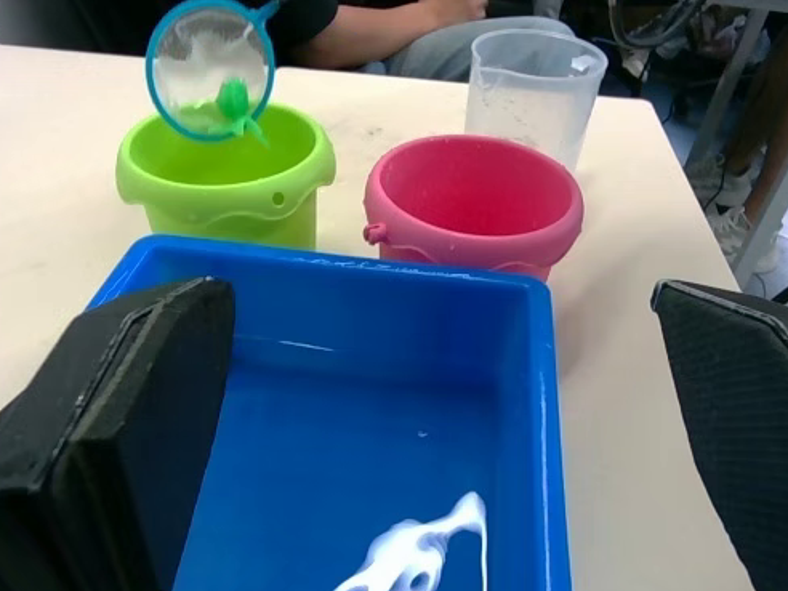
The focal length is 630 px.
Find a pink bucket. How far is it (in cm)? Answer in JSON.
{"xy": [463, 201], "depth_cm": 38.8}
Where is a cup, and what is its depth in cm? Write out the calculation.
Location: (534, 84)
Endpoints: (471, 71), (592, 109)
Span in the image = sqrt((592 - 471)^2 + (109 - 71)^2) = 127 px
Physical span ≈ 8.5 cm
Depth = focal length * physical span / span in the image = 630 * 8.5 / 127 = 42.2 cm
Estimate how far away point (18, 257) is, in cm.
39.7
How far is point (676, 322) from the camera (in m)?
0.094
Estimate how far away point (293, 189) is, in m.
0.319
